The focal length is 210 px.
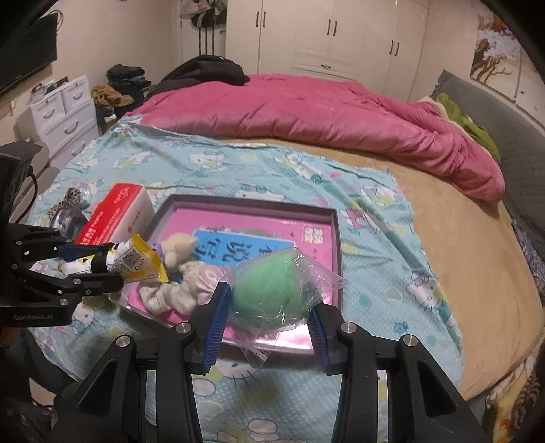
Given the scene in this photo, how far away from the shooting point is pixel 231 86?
2.195 ft

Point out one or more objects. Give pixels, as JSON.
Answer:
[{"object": "clear plastic wrap", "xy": [317, 276]}]

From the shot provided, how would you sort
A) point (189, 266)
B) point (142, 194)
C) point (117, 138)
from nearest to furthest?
point (189, 266) < point (142, 194) < point (117, 138)

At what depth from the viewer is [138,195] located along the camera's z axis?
0.30 m

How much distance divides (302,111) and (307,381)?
0.63m

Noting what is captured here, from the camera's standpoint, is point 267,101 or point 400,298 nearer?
point 400,298

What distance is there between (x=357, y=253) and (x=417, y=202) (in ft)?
0.99

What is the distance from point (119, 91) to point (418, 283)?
2.31 metres

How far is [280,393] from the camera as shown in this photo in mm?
187

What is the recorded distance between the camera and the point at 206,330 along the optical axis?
7.5cm

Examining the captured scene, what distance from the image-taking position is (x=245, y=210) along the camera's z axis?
360 mm

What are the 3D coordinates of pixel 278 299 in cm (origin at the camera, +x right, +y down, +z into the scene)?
(0.5, 3.3, 10.2)

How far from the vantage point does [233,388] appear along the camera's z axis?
190 mm

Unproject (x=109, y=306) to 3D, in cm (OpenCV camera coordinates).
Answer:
(-24.7, 11.3, 24.5)

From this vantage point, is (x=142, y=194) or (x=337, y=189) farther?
(x=337, y=189)

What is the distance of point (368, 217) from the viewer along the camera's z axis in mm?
371

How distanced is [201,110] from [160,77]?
8.956 feet

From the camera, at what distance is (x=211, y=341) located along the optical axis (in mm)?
73
